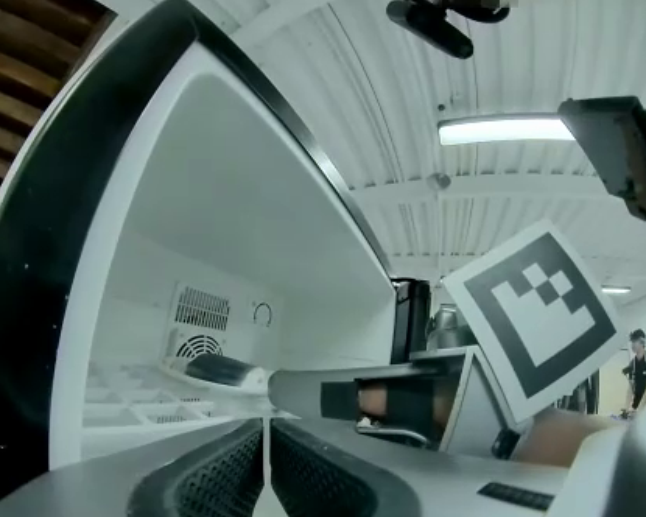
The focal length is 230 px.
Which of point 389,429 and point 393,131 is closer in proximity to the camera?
point 389,429

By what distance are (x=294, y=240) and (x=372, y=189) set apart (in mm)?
3452

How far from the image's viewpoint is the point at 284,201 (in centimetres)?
16.7

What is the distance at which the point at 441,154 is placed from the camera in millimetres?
2751

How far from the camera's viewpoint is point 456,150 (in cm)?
264.3

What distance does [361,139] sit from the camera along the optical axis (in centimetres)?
266.7

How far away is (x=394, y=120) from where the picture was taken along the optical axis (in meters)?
2.407

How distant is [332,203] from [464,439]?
14.9 cm

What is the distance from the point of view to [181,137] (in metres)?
0.107

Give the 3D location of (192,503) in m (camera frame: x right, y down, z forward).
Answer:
(-0.036, 0.074, 0.039)

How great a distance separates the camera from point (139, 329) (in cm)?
19.9

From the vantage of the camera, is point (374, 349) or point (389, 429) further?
point (374, 349)

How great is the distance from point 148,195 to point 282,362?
0.350m

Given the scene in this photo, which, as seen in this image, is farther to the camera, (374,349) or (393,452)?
(374,349)

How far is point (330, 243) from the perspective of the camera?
0.733 ft

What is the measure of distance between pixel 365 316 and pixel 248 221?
251 millimetres

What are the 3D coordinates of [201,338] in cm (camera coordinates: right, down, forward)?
(-15.8, 10.3, 26.7)

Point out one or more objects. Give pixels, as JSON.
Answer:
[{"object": "food", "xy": [218, 369]}, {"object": "distant person", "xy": [642, 369]}]
